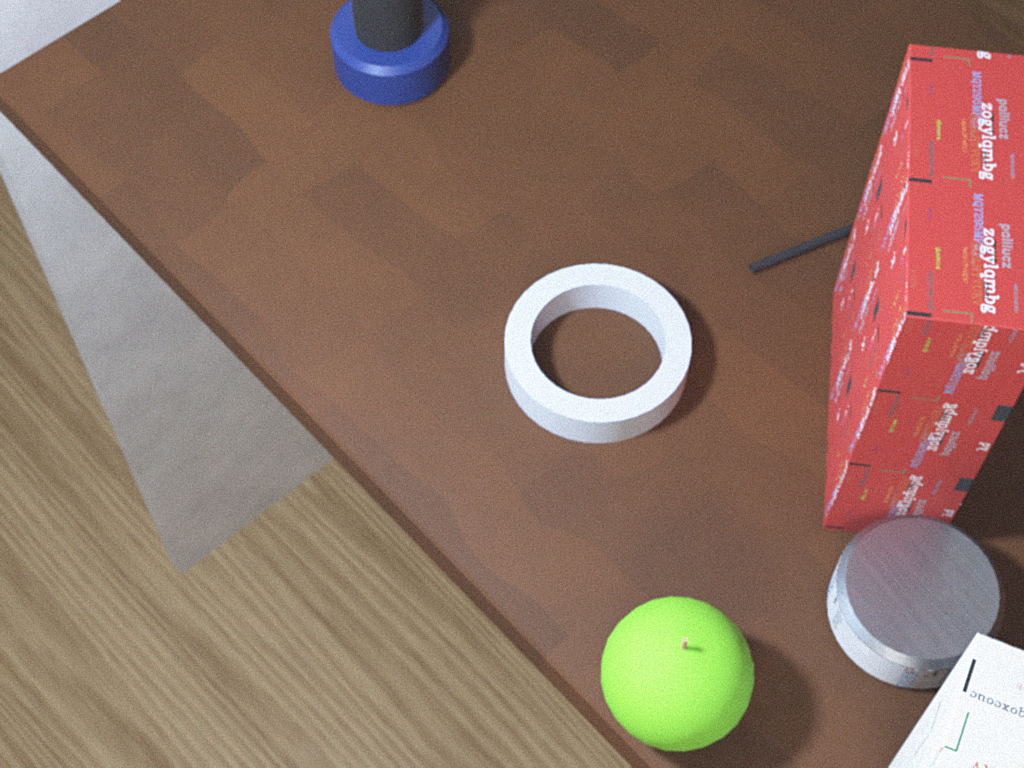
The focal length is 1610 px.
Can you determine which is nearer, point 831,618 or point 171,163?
point 831,618

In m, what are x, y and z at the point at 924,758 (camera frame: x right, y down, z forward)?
(0.168, 0.153, 0.658)

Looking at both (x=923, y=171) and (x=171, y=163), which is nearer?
(x=923, y=171)

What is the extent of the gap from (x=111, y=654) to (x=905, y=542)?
40.35 inches

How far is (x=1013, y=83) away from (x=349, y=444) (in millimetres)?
394

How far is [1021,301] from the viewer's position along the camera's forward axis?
0.690 m

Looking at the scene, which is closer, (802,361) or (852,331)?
(852,331)

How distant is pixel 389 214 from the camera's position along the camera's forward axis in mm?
974

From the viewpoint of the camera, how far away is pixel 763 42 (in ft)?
3.426

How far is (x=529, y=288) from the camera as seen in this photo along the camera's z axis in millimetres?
918

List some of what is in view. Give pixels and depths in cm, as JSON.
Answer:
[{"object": "box", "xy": [930, 294], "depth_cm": 69.2}, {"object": "can", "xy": [913, 599], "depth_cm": 80.9}]

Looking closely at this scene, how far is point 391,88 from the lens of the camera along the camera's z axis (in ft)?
3.278

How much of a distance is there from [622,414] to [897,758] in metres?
0.231

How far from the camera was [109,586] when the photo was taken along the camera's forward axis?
1.667m

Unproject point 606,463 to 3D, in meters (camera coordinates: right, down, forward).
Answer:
(0.052, 0.044, 0.888)

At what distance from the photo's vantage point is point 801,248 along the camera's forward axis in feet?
3.131

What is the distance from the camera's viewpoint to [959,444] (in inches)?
30.38

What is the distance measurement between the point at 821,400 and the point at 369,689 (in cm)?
82.5
